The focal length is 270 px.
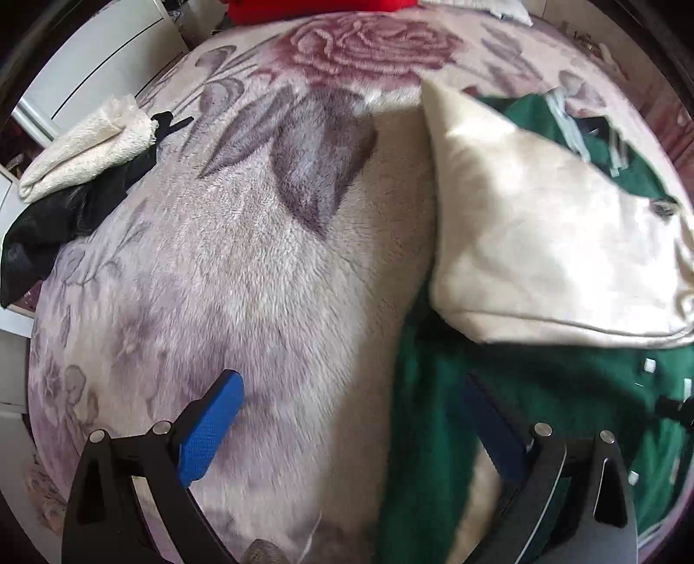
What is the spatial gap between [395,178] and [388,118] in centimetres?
9.5

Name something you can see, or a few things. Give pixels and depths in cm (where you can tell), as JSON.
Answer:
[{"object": "cream towel", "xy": [86, 151]}, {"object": "black garment", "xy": [56, 221]}, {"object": "jacket", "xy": [543, 390], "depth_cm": 14.0}, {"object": "pink floral blanket", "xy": [242, 268], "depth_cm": 21.1}]

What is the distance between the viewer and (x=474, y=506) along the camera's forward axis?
0.411 ft

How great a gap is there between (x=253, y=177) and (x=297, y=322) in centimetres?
15.8

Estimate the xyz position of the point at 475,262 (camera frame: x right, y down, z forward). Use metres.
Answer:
(0.077, -0.019, 0.148)

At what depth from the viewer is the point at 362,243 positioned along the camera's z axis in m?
0.20

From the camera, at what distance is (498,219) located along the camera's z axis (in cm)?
14.8

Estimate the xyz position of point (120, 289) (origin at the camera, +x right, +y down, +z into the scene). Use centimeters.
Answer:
(-26.5, -0.6, 22.6)

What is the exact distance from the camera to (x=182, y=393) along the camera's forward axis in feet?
0.61

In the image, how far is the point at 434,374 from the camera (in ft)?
0.51

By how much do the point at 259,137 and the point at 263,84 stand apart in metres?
0.15

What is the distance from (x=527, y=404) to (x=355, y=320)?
0.14 meters

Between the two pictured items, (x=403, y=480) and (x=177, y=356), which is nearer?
(x=403, y=480)

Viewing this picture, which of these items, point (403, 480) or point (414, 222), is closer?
point (403, 480)

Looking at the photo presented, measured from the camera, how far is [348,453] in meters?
0.16

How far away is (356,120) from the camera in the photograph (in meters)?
0.25

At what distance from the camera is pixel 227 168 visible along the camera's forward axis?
0.25 meters

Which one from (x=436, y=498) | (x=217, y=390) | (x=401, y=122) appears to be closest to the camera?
(x=217, y=390)
